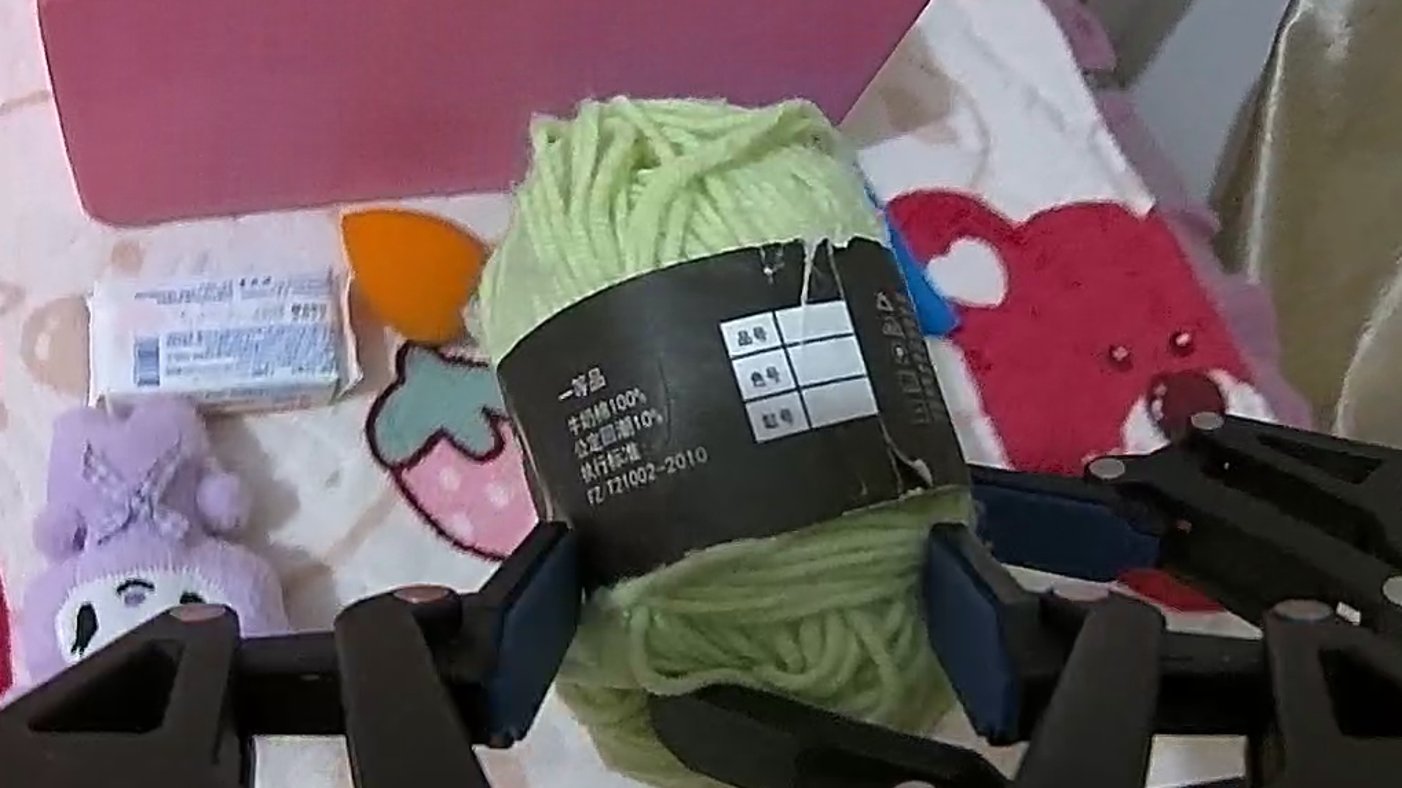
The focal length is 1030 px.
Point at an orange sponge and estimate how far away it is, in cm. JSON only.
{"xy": [410, 272], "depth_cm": 30.1}
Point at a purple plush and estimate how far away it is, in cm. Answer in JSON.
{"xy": [142, 548], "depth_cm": 22.6}
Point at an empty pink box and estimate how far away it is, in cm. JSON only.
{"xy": [486, 94], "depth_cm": 30.7}
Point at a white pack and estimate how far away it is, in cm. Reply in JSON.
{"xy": [224, 341], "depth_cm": 27.9}
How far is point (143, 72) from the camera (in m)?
0.241
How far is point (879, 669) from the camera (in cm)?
14.0
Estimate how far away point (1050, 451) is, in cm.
38.6
